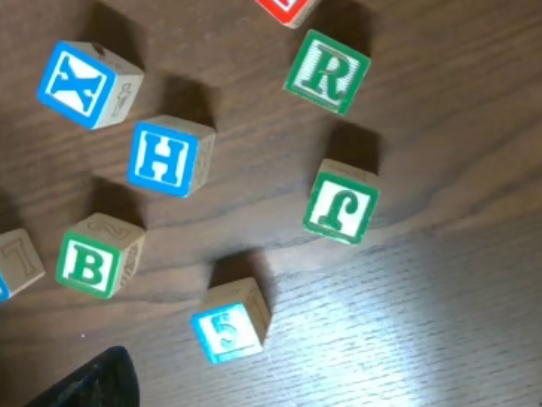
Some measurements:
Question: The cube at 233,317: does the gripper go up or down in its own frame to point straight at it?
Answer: down

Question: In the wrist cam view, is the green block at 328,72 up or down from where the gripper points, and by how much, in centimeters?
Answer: 3.4 up

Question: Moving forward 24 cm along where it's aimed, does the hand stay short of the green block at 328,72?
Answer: no

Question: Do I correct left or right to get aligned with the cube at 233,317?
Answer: left

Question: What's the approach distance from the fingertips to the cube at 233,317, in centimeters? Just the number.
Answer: 12.6

